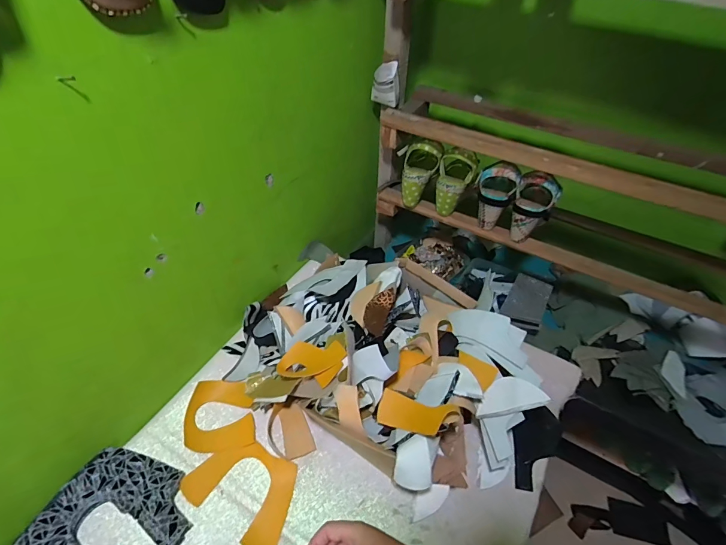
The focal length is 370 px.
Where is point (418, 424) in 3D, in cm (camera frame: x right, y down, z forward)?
(7.9, 21.6, 53.4)

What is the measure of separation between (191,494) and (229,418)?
0.122m

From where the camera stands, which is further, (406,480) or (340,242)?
(340,242)

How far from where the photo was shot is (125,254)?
0.485 metres

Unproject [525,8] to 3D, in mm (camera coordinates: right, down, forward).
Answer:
(368, -599, 850)

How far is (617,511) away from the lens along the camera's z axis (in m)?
1.243

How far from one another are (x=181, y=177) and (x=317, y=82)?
33.0 cm

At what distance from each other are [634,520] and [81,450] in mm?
1573

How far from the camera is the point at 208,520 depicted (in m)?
0.551

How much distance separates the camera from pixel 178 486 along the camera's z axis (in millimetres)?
564

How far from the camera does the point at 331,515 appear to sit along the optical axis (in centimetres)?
56.5

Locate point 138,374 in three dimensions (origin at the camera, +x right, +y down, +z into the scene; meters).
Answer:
(-0.355, 0.162, 0.593)

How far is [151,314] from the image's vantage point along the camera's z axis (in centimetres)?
56.1

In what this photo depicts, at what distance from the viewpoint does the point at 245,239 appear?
681 mm

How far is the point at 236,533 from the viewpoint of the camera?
1.777 ft

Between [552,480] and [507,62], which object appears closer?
[507,62]

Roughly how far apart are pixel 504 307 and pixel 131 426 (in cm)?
81.3

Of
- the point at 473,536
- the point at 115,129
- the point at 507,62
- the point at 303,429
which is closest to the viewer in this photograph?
the point at 115,129

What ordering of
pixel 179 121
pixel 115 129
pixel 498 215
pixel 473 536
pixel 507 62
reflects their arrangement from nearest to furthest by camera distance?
1. pixel 115 129
2. pixel 179 121
3. pixel 473 536
4. pixel 498 215
5. pixel 507 62

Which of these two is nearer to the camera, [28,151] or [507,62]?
[28,151]

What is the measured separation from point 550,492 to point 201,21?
151.8 centimetres

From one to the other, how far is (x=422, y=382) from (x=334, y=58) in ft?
1.997

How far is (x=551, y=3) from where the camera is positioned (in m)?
0.827
